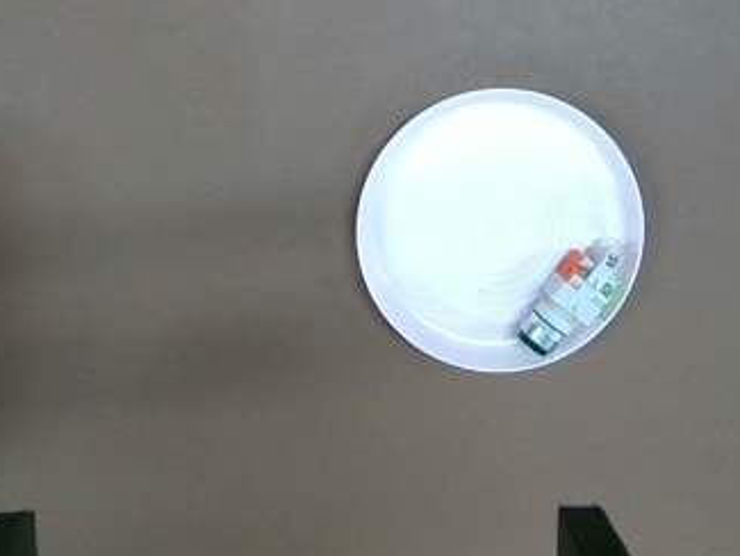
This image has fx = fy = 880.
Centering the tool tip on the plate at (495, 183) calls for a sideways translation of 10.5 cm to the right.
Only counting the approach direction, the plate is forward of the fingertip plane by 41.6 cm.
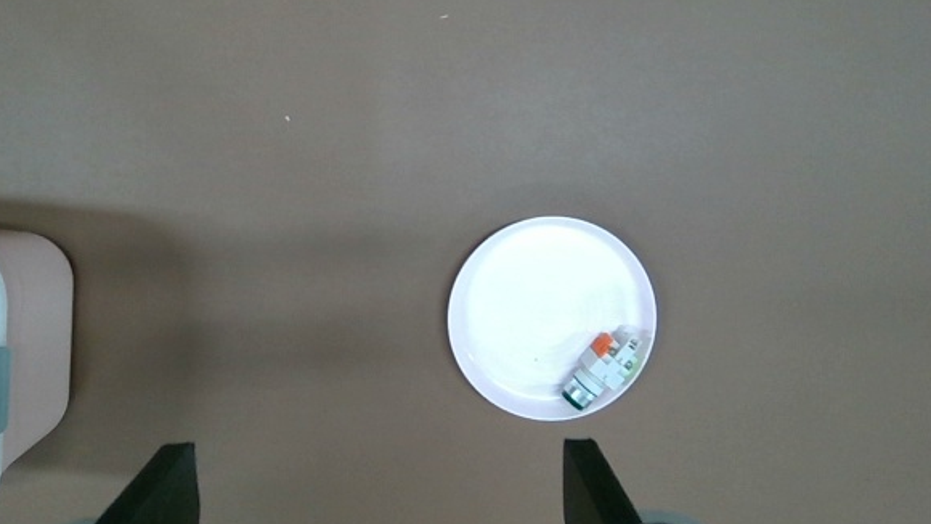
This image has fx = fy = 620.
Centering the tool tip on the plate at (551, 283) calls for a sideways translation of 13.2 cm to the right.
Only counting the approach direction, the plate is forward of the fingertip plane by 39.5 cm.
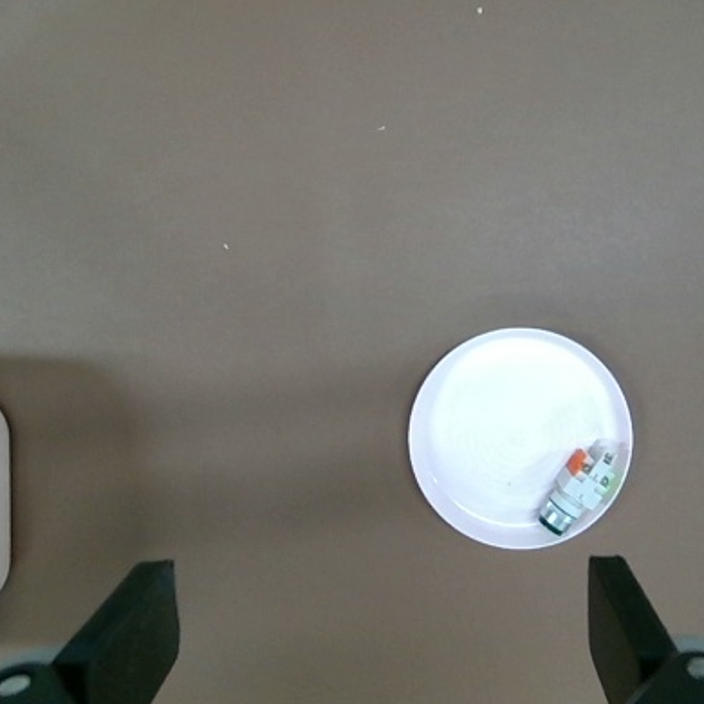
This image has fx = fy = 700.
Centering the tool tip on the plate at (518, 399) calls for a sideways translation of 9.1 cm to the right.
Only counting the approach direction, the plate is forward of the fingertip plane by 42.0 cm.
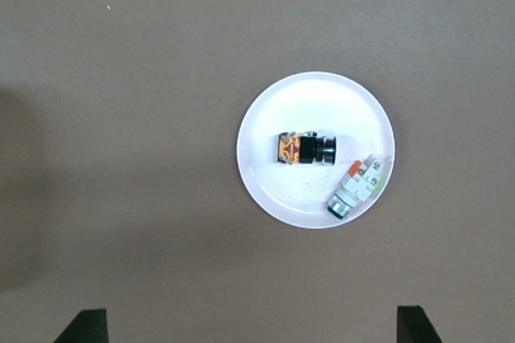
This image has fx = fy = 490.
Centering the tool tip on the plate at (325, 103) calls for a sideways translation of 6.3 cm to the right.
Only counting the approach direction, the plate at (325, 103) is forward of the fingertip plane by 42.4 cm.
